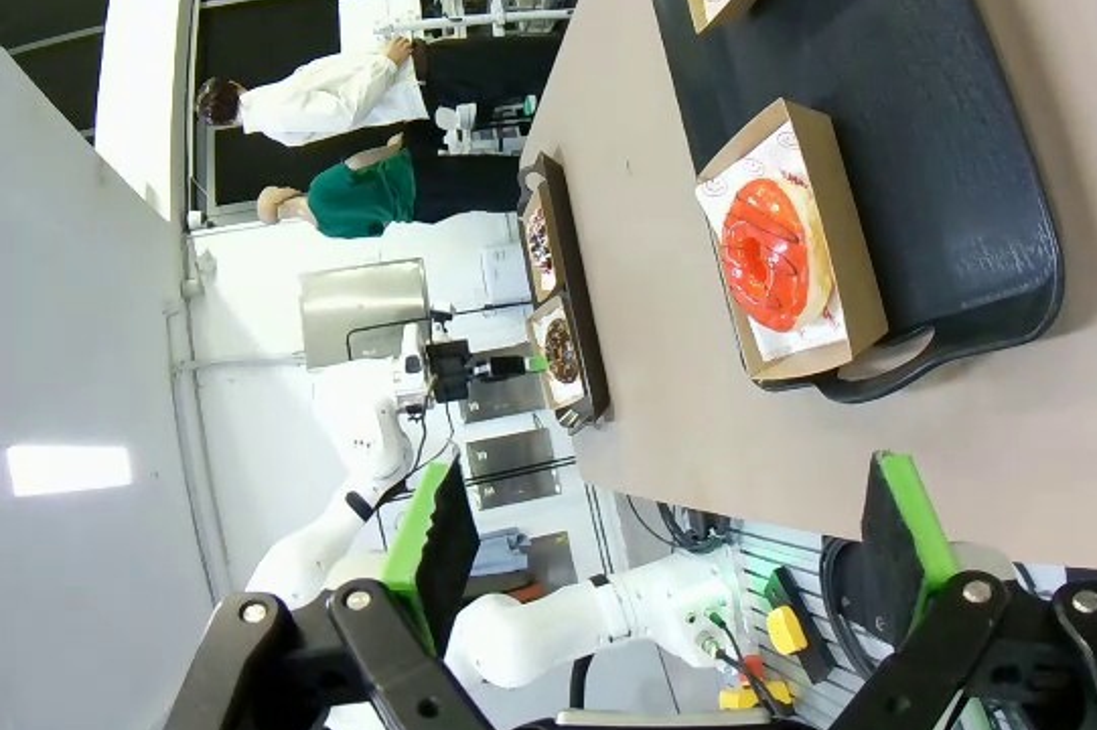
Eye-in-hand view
- how far is the boxed red donut at column 773, row 193 from the black tray at column 866, row 31 in real life
A: 107 mm B: 190 mm
- A
- Can u tell how long the boxed red donut at column 773, row 193 is
A: 39 mm B: 148 mm C: 77 mm
- B
